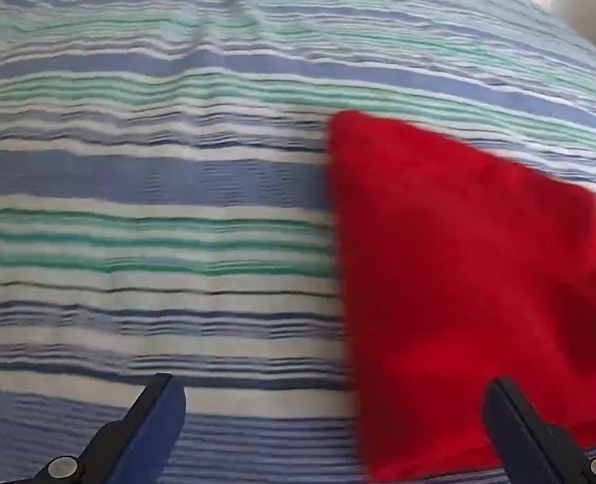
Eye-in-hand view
In the real scene, the spot at (447, 10) and the spot at (304, 243) are separated by 776 mm, point to point.
In this photo, of the spot at (447, 10) and the spot at (222, 181), the more distant one is the spot at (447, 10).
Measured from the camera, the spot at (175, 370) is 202 mm away.
Comparing how far the spot at (278, 317) and the spot at (447, 333) are from the camera, the farther is the spot at (278, 317).
The camera sees the spot at (304, 243) at a depth of 270 mm.
